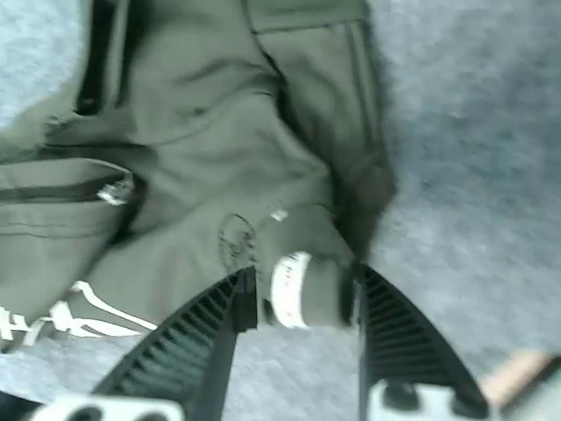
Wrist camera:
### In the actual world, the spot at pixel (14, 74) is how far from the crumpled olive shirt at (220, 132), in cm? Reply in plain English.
Straight line: 14.1cm.

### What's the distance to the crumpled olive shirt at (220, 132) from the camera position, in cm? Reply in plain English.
17.4cm, roughly.

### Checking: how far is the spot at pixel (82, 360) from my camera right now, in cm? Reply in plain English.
About 24.9cm from the camera.

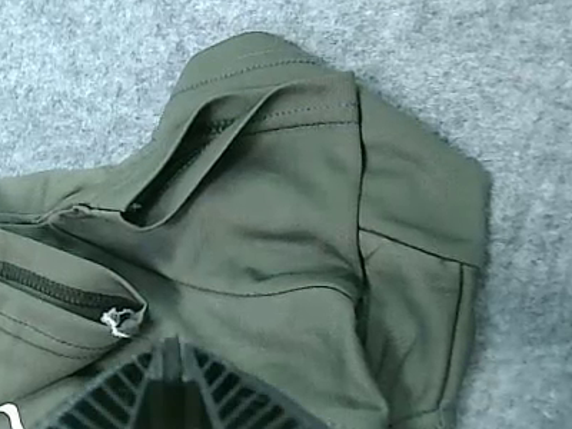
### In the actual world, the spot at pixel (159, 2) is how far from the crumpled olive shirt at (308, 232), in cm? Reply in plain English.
Straight line: 13.1cm.

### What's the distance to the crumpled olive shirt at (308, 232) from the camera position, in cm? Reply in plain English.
23.2cm, roughly.

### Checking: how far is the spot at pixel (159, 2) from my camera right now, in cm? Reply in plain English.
About 28.8cm from the camera.

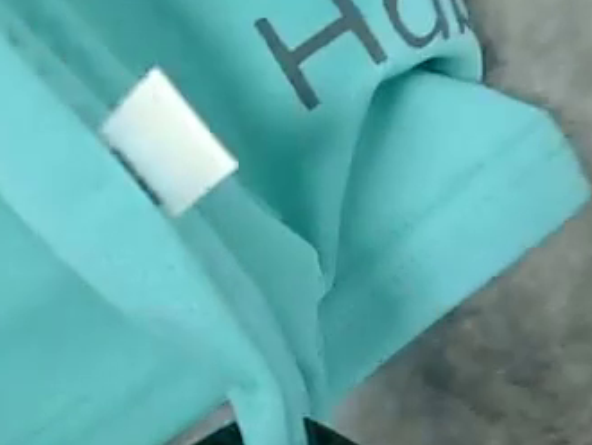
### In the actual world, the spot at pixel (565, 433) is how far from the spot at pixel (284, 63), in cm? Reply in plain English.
Straight line: 12.4cm.

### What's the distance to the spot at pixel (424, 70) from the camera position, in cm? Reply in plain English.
16.8cm, roughly.

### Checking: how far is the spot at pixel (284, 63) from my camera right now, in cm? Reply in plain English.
About 16.1cm from the camera.

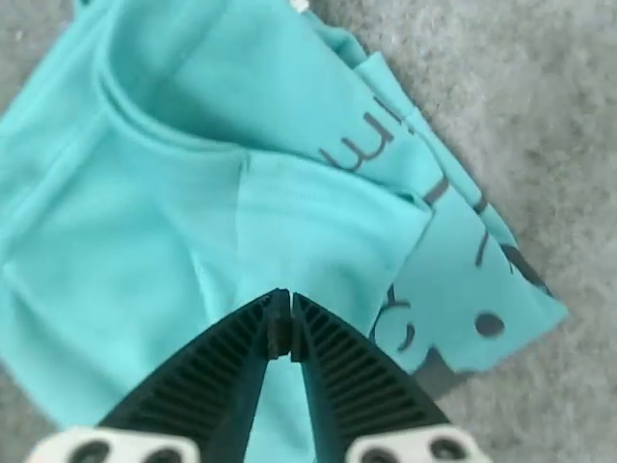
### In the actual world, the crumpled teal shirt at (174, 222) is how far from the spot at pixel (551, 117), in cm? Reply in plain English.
Straight line: 13.0cm.

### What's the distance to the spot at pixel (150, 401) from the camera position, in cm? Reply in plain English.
8.4cm, roughly.

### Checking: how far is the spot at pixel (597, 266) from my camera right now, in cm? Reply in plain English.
About 16.5cm from the camera.

